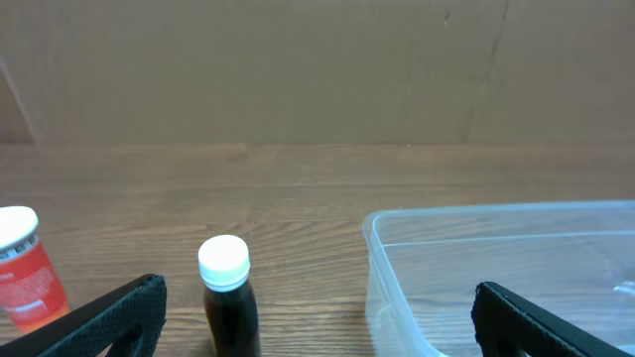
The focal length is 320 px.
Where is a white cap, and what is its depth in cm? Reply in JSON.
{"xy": [223, 251], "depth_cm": 19.1}
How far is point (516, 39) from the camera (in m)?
0.556
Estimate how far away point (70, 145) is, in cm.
56.5
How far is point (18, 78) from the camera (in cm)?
50.7
